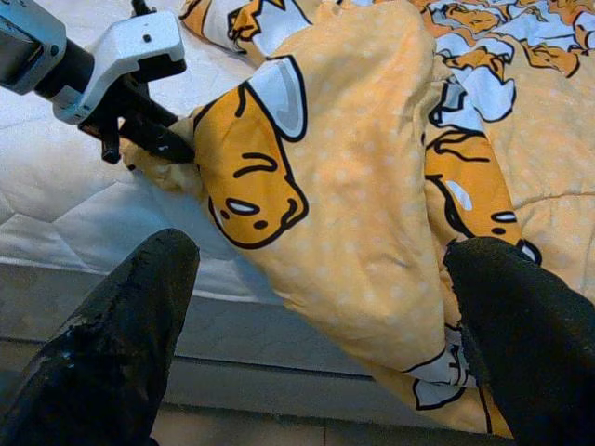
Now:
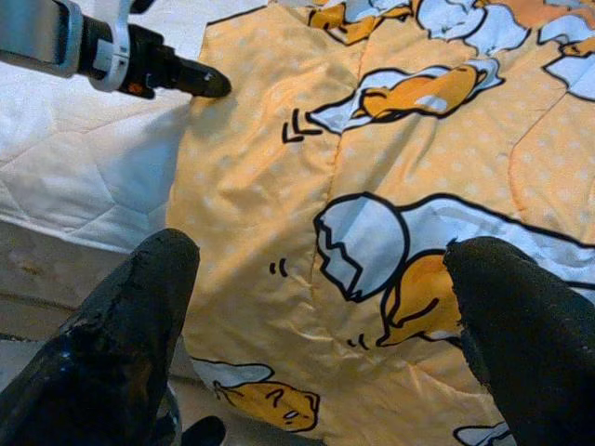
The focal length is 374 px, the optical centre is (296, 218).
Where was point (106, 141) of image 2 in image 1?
[2, 149]
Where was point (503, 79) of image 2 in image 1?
hidden
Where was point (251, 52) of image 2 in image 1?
hidden
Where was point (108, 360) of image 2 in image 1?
on the gripper
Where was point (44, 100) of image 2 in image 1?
out of view
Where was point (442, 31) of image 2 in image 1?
hidden
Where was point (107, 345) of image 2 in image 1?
on the gripper
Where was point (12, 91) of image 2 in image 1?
out of view
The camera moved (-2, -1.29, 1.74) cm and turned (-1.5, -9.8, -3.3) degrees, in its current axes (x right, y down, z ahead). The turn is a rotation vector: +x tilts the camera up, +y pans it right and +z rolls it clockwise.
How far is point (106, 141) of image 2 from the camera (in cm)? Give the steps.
Same point in image 1: (2, 149)
Lens distortion: small
Corrected for the turn = (2, 149) rotated by (1.5, 9.8, 3.3) degrees = (97, 133)
Disparity in x = 97 - 106 = -9 px, too small to triangulate
Depth by eye ≈ 42.0 cm
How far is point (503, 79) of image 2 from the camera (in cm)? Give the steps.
Same point in image 1: hidden, so can't triangulate
Depth by eye ≈ 42.9 cm
